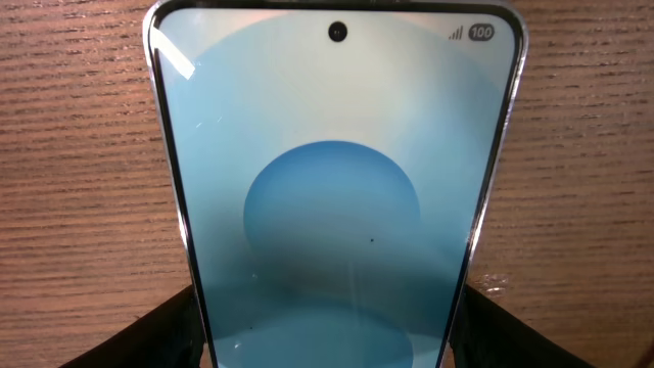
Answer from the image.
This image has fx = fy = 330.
Looking at this photo, is pixel (215, 119) farther from the camera than pixel (264, 323)? Write 1 for yes and 0 for no.
Answer: 0
Depth of pixel (238, 63) from the viewer (centimetres)? Roughly is fine.
Answer: 7 cm.
I need the actual distance from pixel (50, 112) to pixel (273, 320), not the on-screen one. Use centimetres. Roughly is fine.
Answer: 8 cm.
Give the depth of pixel (273, 320) relative to the camera. Use centimetres. Roughly is fine.
Answer: 9 cm.
Is pixel (520, 109) out past 3.7 cm from the camera? Write 1 for yes and 0 for no.
Answer: 1
Camera-to-pixel (118, 270) range (centimetres)? Roughly is fine.
Answer: 10 cm.
